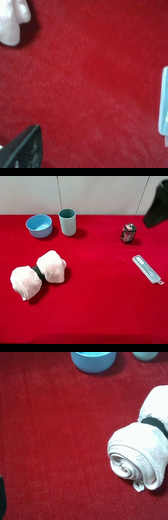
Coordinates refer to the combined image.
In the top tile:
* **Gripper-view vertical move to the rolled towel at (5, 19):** Up
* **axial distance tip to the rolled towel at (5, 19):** 274 millimetres
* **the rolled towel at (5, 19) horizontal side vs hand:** Left
